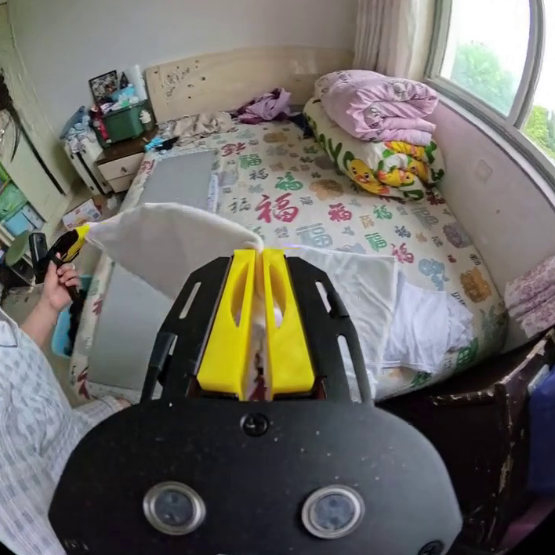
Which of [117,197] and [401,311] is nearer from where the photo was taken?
[401,311]

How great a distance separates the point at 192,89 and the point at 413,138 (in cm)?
223.4

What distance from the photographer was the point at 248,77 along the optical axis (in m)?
1.719

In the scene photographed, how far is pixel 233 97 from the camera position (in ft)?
6.156

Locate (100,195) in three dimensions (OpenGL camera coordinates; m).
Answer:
(-2.302, 1.030, -2.178)

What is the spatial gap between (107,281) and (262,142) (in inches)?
65.33

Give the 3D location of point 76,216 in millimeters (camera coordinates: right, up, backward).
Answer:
(-2468, 697, -1947)

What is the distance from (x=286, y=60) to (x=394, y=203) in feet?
6.090

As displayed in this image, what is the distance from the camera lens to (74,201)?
7.372 feet

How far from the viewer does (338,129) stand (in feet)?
4.228

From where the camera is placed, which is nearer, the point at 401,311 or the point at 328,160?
the point at 401,311

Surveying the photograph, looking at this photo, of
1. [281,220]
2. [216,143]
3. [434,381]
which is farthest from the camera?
[216,143]

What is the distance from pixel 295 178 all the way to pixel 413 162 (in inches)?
32.75

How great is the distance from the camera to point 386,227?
1.268m

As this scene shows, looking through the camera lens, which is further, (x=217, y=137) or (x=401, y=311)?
(x=217, y=137)

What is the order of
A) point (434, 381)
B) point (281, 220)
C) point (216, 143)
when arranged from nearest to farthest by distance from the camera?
1. point (434, 381)
2. point (281, 220)
3. point (216, 143)

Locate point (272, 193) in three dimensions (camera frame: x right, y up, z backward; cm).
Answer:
(-3.0, 55.7, -139.9)

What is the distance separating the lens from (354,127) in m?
1.050

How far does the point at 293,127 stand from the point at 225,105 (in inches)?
33.49

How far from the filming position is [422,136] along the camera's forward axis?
1.075 m

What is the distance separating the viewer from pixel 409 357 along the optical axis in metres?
0.865

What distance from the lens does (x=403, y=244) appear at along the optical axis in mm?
1210

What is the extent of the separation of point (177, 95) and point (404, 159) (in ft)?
7.775
